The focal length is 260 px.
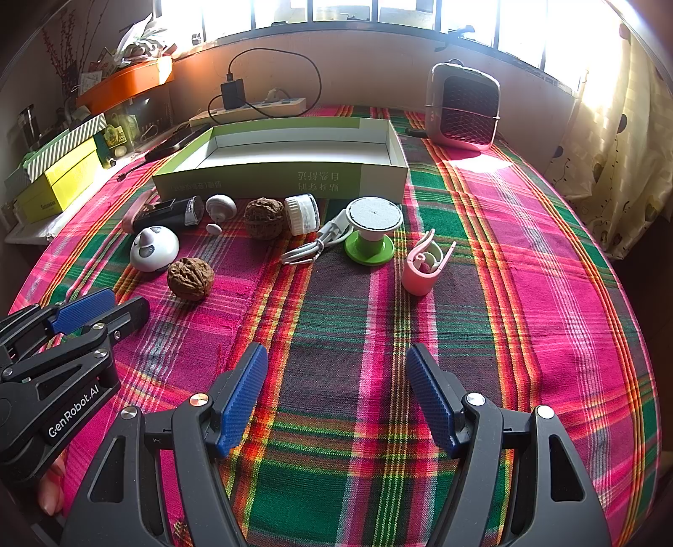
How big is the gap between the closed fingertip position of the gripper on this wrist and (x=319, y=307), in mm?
28

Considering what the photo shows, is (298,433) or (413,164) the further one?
(413,164)

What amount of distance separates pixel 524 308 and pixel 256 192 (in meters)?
0.229

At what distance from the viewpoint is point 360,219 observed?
14.3cm

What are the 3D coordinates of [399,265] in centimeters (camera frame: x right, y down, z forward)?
(4.2, -1.1, 16.4)

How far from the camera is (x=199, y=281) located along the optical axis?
132 millimetres

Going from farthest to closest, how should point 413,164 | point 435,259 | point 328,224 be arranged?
point 413,164 → point 328,224 → point 435,259

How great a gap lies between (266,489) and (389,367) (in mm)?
83

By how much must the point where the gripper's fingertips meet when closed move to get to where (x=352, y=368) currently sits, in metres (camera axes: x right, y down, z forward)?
(0.008, 0.005, -0.009)

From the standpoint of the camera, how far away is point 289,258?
154 mm

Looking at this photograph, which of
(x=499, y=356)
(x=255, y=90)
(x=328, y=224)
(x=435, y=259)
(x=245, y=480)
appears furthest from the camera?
(x=255, y=90)

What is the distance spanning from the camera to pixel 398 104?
47.6cm

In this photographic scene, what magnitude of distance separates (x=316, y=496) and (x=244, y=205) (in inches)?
8.42

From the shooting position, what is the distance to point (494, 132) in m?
0.290

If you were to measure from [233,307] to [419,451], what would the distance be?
0.406ft

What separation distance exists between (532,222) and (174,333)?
320 millimetres

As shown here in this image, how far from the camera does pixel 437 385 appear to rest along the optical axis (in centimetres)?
8.0

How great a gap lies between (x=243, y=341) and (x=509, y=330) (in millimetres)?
154

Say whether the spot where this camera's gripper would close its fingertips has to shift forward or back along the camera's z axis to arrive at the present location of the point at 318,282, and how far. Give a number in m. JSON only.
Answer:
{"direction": "forward", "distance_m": 0.025}

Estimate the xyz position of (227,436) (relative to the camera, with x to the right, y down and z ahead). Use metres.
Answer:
(-0.033, 0.047, 0.063)

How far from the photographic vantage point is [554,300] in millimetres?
142

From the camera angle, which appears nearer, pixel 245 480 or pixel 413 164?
pixel 245 480

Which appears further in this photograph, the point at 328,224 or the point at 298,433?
the point at 328,224

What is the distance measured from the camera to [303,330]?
13.4 cm

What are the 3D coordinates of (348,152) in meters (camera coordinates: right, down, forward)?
(0.017, -0.153, 0.278)

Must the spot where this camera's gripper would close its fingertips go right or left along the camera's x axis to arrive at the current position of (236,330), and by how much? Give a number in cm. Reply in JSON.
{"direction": "left", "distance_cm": 5.5}

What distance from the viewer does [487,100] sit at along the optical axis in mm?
252
